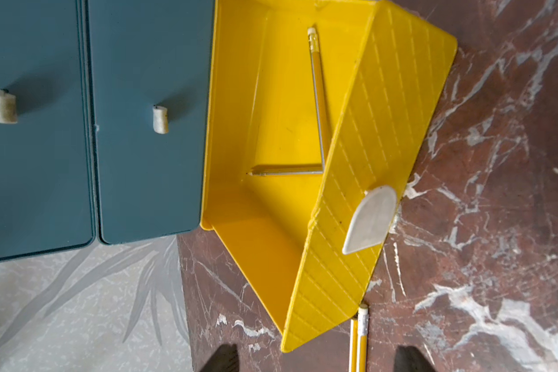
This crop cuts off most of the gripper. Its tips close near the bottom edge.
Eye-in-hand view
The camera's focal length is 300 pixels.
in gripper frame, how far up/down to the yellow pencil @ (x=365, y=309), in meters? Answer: Down: 0.083 m
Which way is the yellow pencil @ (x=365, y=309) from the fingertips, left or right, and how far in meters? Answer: Right: 0.035 m
